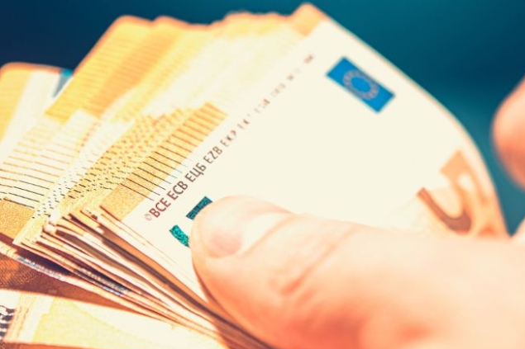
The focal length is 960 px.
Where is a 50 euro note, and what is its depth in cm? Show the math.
Pixel: (316, 157)
Opposite edges: (104, 200), (465, 134)
Apparent size = sqrt((465 - 104)^2 + (200 - 134)^2) = 367 px
Real size ≈ 9.2 cm
Depth = focal length * real size / apparent size = 960 * 9.2 / 367 = 24.1 cm
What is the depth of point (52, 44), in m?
0.337
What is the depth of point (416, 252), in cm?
16.6
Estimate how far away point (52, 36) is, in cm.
33.6
